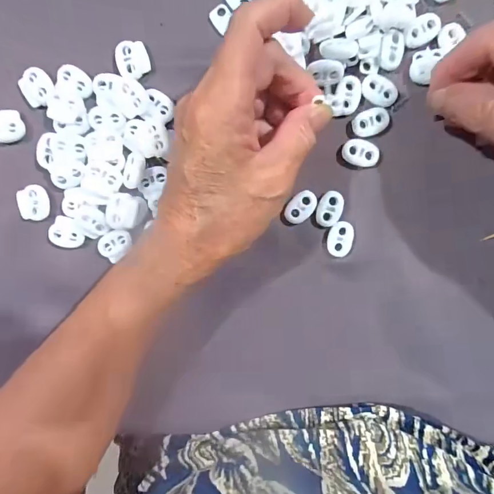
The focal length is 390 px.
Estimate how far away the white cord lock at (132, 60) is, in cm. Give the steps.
Endpoints: (136, 40), (136, 80)
Physical span ≈ 2.4 cm
Span in the image = 80 − 40 = 40 px
Depth = focal length × physical span ÷ span in the image = 390 × 2.4 ÷ 40 = 23.4 cm
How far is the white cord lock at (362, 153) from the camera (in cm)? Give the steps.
Endpoints: (340, 153), (379, 153)
Physical span ≈ 2.4 cm
Span in the image = 379 − 340 = 39 px
Depth = focal length × physical span ÷ span in the image = 390 × 2.4 ÷ 39 = 24.0 cm
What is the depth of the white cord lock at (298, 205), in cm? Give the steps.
Endpoints: (313, 193), (287, 222)
Physical span ≈ 2.4 cm
Span in the image = √((313 − 287)² + (222 − 193)²) = 39 px
Depth = focal length × physical span ÷ span in the image = 390 × 2.4 ÷ 39 = 24.0 cm
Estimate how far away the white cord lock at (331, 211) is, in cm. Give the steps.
Endpoints: (329, 190), (329, 227)
Physical span ≈ 2.3 cm
Span in the image = 227 − 190 = 37 px
Depth = focal length × physical span ÷ span in the image = 390 × 2.3 ÷ 37 = 24.2 cm
